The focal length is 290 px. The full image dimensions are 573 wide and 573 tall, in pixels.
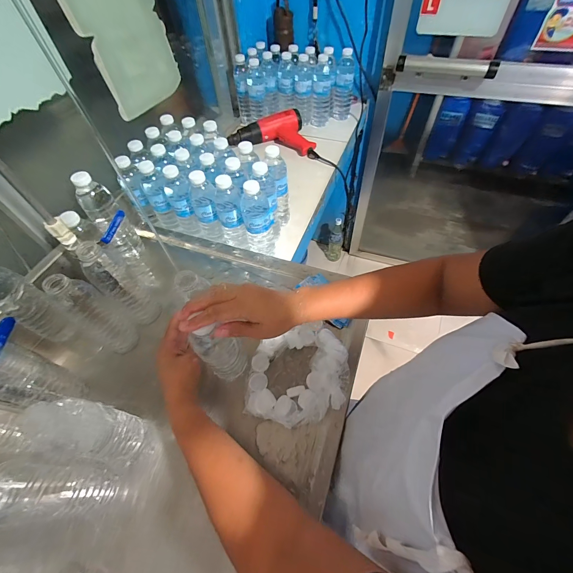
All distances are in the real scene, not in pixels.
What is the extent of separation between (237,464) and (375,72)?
1291 millimetres

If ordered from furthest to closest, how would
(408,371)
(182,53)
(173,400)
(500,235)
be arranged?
1. (500,235)
2. (182,53)
3. (173,400)
4. (408,371)

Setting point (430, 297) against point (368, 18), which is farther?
point (368, 18)

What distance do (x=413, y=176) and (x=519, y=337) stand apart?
2301 mm

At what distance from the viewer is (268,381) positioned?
0.506m

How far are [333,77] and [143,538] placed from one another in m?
1.223

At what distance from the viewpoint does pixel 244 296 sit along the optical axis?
347mm

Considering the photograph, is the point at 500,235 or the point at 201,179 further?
the point at 500,235

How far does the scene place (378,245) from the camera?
69.18 inches

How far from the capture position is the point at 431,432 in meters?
0.203

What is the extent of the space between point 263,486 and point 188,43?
4.500 ft

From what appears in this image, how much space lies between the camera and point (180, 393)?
37.9 centimetres

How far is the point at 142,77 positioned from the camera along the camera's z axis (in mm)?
673

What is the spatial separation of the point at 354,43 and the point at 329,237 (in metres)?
0.837

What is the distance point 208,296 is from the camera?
348 millimetres

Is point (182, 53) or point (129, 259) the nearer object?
point (129, 259)

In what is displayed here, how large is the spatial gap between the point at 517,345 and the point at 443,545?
143 millimetres

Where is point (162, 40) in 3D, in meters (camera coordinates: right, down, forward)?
(-0.299, -0.592, 0.690)

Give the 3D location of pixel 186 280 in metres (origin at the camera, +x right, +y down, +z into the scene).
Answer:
(-0.137, -0.008, 0.391)

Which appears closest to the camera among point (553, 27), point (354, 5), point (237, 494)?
point (237, 494)

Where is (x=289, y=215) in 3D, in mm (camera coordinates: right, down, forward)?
(8, -188, 762)

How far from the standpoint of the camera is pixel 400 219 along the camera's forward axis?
198.1 cm

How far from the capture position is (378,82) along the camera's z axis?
1.070 m
